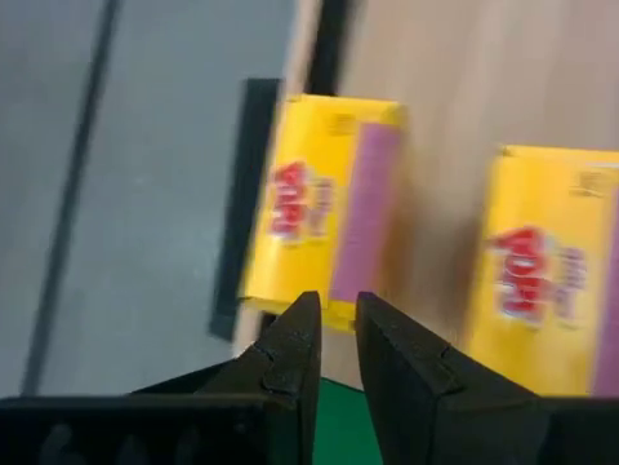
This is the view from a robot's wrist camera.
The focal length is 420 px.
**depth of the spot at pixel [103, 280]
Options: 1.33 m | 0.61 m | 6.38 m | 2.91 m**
1.33 m

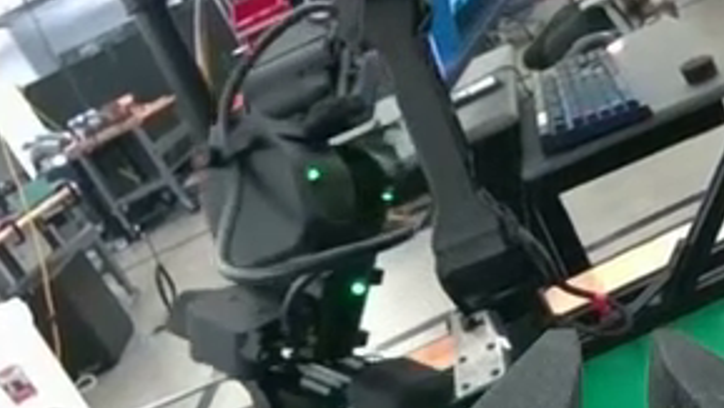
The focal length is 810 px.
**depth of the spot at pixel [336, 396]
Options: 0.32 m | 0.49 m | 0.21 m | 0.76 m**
0.49 m

